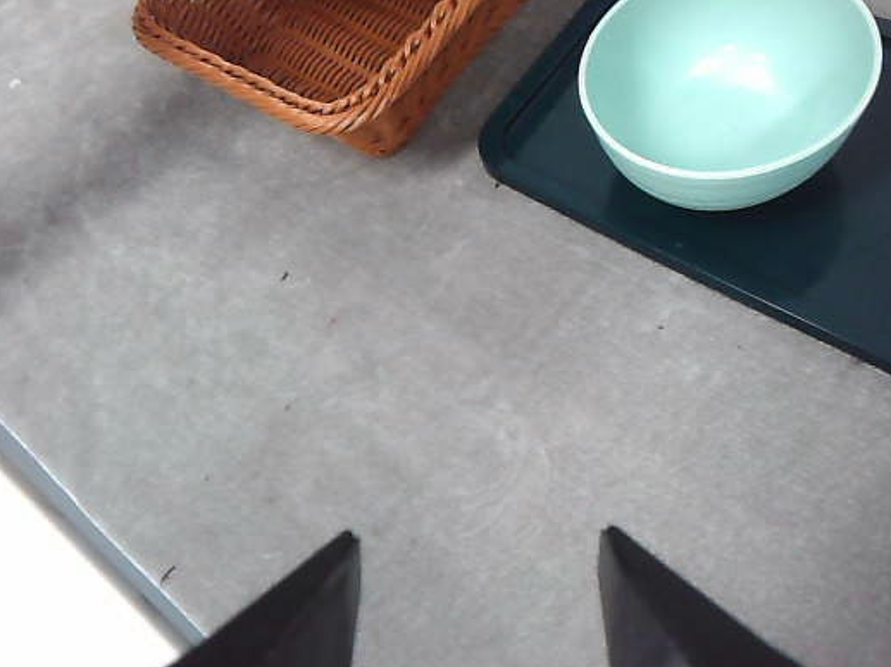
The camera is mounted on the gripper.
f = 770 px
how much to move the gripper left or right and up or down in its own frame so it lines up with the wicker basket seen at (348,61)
Move 0.074 metres left and 0.075 metres up.

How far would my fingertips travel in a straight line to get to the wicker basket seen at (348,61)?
That's about 0.401 metres.

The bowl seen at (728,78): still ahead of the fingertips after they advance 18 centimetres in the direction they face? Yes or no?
yes

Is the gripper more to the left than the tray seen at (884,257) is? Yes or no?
yes

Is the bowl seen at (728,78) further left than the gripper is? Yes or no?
no

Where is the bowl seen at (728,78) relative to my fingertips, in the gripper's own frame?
It's 0.122 metres right, 0.066 metres up and 0.300 metres forward in the gripper's frame.

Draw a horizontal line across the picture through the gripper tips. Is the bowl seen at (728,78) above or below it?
The bowl seen at (728,78) appears above the gripper tips in the picture.

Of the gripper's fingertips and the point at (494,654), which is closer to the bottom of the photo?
The point at (494,654) is nearer the bottom of the photo than the gripper's fingertips.

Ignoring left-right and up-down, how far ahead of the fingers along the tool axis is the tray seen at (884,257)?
The tray seen at (884,257) is 0.220 metres ahead.

